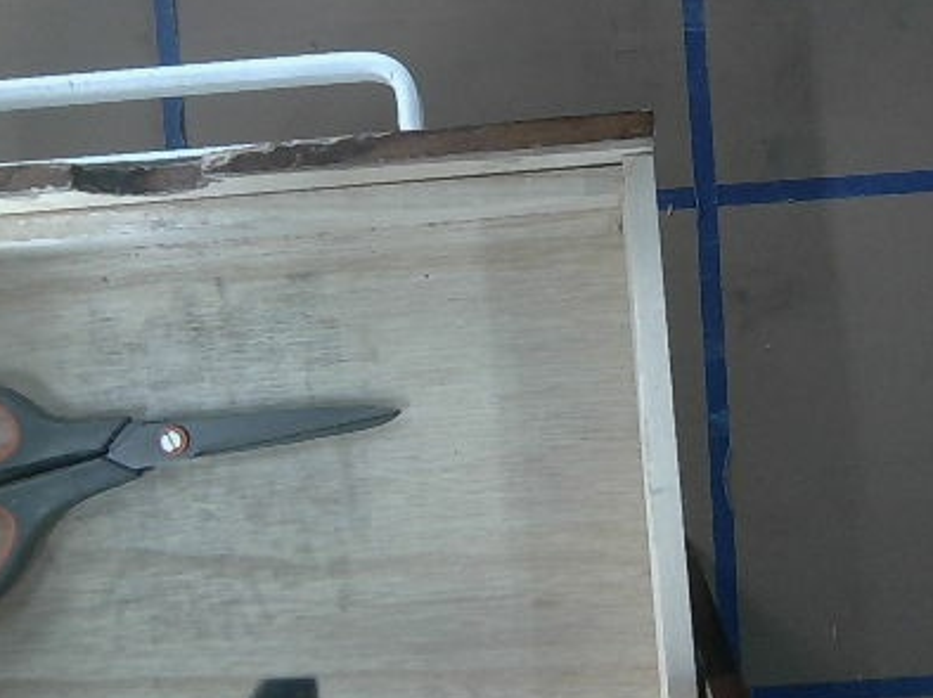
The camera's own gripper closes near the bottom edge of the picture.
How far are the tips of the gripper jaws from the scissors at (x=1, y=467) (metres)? Something like 0.308 meters.
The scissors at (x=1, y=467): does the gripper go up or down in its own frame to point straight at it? Shift down.
